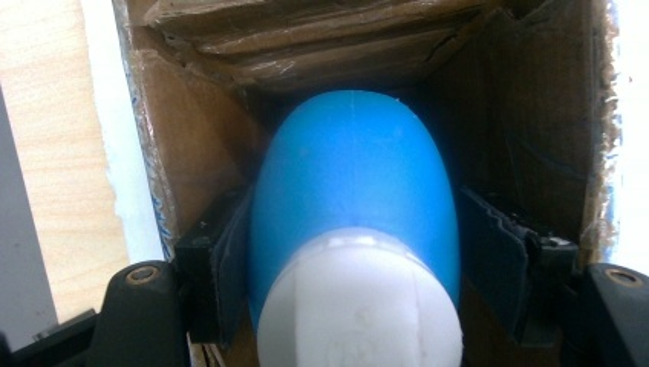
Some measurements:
**What depth does the camera see the blue bottle at pixel (352, 167) at?**
7.9 cm

**Which is farther from the spot the photo was taken from, the open cardboard box at pixel (230, 46) or the white cap at pixel (360, 305)?**
the open cardboard box

**Please tell me the depth of the surface at (22, 277) as seen from the camera.**
34.4 cm

**please estimate depth for the surface at (348, 26)**
10.5 cm

**Find out if the surface at (23, 138) is farther than 20 cm from the camera
(yes/no)**
yes

**Which would the camera see as farther away: the surface at (594, 84) or the surface at (46, 191)?**
the surface at (46, 191)

